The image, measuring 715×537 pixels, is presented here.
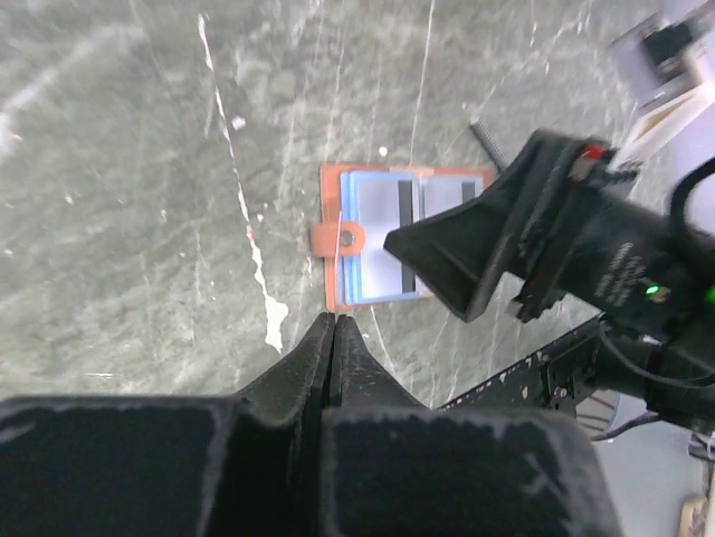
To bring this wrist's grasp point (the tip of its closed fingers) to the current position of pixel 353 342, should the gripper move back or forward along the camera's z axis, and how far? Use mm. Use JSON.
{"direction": "back", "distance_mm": 35}

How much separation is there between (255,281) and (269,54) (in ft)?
0.48

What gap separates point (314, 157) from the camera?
30.3 centimetres

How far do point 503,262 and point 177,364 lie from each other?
196 millimetres

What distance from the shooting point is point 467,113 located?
37.9 centimetres

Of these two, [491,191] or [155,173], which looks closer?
[491,191]

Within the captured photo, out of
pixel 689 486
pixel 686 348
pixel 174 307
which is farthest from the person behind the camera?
pixel 689 486

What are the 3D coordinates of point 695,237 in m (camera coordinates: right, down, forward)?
(0.151, -0.015, 0.193)

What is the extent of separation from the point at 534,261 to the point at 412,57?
0.21 meters

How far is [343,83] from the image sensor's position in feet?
1.02

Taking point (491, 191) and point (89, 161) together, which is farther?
point (89, 161)

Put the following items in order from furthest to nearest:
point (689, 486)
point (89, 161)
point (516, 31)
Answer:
point (689, 486), point (516, 31), point (89, 161)

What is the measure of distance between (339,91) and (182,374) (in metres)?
0.22

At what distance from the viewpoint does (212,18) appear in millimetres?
262

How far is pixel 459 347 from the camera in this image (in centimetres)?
39.2

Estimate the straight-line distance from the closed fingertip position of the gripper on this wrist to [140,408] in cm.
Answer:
11.6

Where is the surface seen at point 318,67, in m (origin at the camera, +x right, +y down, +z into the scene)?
(-0.026, -0.140, 0.301)

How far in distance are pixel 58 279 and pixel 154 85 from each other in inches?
4.68

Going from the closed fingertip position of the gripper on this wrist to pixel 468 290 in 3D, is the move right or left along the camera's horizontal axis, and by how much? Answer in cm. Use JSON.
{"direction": "right", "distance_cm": 5.8}

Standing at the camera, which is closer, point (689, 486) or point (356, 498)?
point (356, 498)

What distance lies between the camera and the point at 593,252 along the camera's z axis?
0.21 metres

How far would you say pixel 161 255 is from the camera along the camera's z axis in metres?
0.26

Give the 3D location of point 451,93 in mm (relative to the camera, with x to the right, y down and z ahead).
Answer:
(80, -150, 367)

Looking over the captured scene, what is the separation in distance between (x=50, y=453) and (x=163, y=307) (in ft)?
0.80

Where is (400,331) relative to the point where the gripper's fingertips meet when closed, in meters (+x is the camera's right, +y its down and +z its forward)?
(0.034, 0.030, 0.205)

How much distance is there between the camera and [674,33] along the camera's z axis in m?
0.18

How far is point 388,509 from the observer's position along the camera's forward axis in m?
0.03
